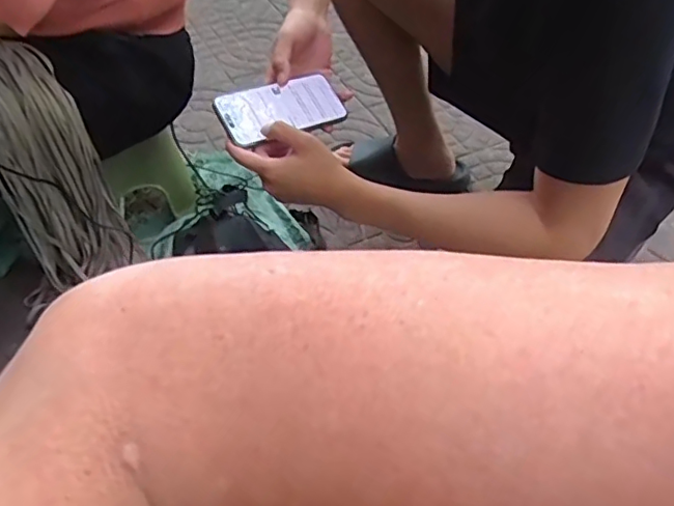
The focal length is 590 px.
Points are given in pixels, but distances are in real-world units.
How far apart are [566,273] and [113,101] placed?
972 millimetres

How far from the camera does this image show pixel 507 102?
797 mm

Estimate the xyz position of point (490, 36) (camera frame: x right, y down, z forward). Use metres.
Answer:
(0.192, -0.269, 0.731)

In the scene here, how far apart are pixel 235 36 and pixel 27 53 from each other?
875mm

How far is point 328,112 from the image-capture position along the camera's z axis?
730 millimetres

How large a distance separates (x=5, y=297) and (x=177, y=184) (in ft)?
1.146

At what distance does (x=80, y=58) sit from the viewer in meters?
0.925

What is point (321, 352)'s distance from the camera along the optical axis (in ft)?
0.460

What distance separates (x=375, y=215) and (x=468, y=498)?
1.857ft

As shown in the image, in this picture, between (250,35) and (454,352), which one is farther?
(250,35)

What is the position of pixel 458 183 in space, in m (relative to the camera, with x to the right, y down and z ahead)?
(0.237, -0.136, 1.141)

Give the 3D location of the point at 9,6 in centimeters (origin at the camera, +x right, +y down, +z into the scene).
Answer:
(-34.8, -26.2, 62.4)

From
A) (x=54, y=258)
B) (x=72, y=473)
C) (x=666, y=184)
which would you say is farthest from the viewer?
(x=54, y=258)

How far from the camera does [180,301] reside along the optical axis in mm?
157

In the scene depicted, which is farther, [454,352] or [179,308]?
[179,308]

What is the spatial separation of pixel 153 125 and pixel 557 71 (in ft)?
2.163

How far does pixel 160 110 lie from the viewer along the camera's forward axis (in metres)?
1.008

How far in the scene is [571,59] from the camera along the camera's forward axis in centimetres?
65.4

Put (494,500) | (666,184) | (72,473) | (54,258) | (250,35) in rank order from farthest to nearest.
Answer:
1. (250,35)
2. (54,258)
3. (666,184)
4. (72,473)
5. (494,500)

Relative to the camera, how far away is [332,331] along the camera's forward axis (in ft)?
0.464

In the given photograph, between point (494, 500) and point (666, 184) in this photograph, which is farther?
point (666, 184)

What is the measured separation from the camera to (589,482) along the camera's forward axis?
10.6 cm
